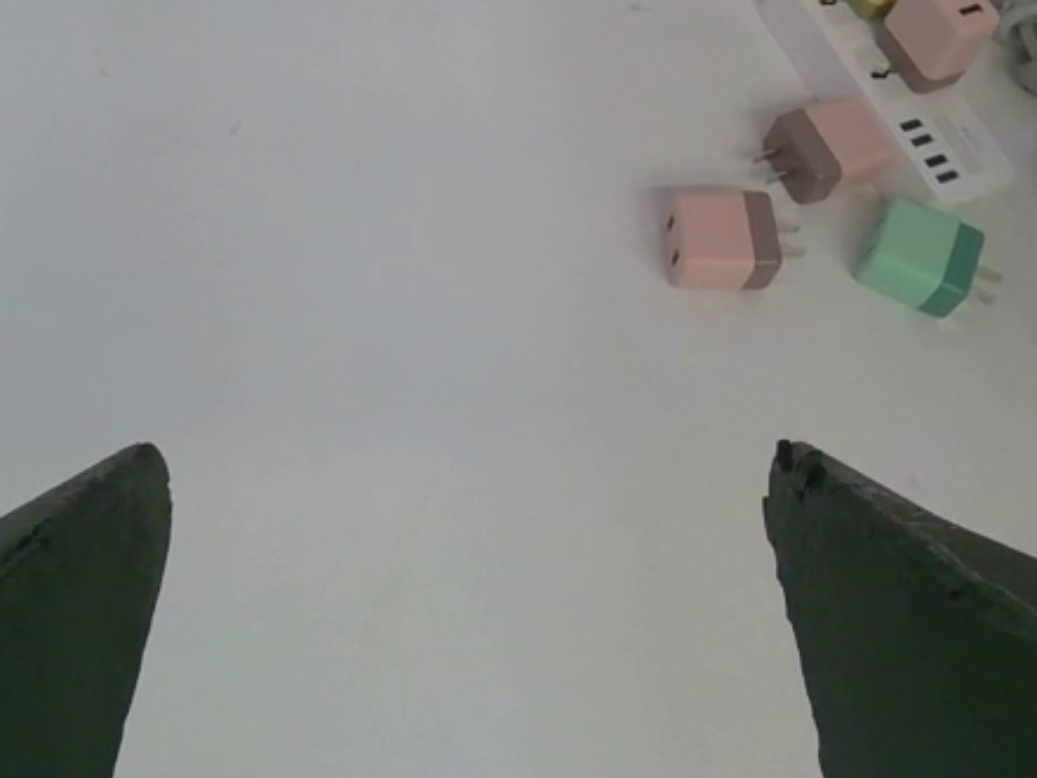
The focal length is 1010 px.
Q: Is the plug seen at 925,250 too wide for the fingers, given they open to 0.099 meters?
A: no
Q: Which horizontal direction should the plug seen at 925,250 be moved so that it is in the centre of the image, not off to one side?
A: left
